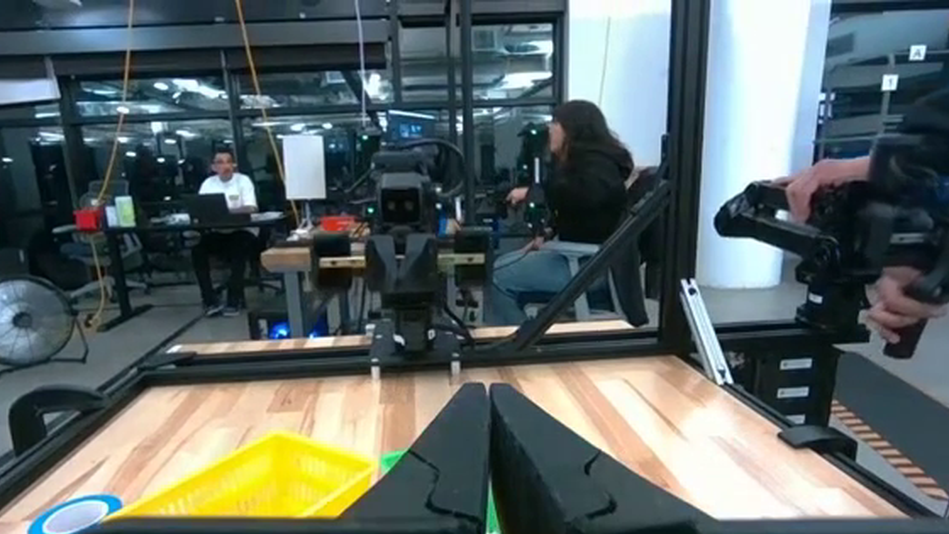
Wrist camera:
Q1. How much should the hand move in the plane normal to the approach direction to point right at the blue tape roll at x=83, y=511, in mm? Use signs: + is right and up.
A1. -283, -231

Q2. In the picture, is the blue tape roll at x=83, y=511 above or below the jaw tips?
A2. below

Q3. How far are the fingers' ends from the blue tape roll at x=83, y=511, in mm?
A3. 437

